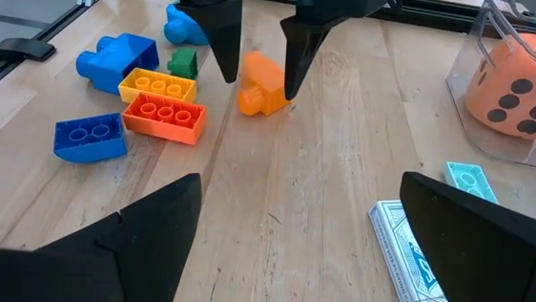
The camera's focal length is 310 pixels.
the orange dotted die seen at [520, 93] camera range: 29.1 centimeters
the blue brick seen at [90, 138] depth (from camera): 24.1 centimeters
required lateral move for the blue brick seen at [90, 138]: left
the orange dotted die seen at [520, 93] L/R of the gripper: right
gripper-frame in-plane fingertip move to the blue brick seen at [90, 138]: left by 15.3 centimeters, then down by 3.4 centimeters
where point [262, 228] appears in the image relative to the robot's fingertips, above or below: below
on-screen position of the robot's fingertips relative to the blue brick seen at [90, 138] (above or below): below
